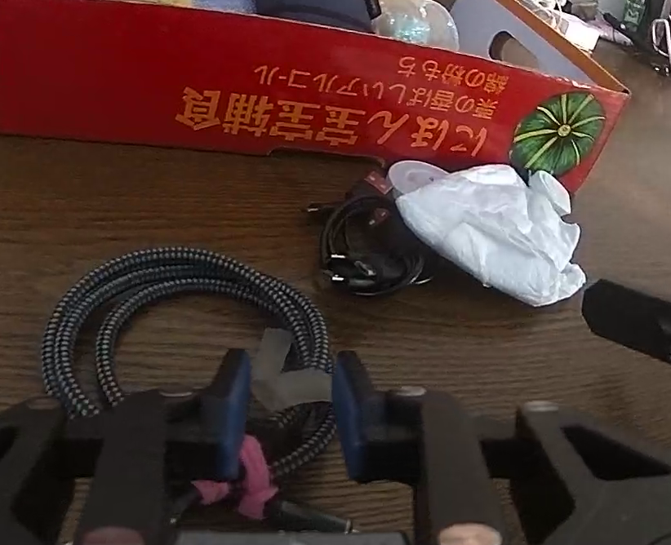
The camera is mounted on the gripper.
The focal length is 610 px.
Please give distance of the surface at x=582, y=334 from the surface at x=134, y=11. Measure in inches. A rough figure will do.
roughly 9 in
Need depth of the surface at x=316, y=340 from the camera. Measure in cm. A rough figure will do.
roughly 19 cm
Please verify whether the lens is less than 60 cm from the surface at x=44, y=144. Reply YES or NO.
YES
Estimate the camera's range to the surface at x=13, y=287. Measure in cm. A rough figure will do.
roughly 19 cm
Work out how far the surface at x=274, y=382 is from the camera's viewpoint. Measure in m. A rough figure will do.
roughly 0.17 m
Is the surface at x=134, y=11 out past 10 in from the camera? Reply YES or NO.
NO
